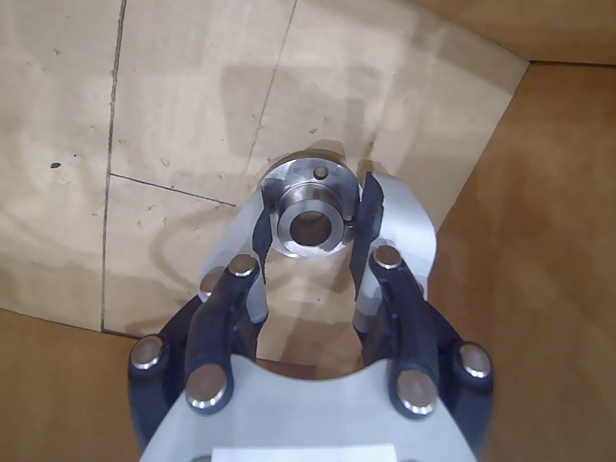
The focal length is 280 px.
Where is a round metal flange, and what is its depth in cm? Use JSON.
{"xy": [311, 194], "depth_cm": 12.0}
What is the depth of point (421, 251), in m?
0.094
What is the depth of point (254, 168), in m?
0.133
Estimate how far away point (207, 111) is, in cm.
12.0
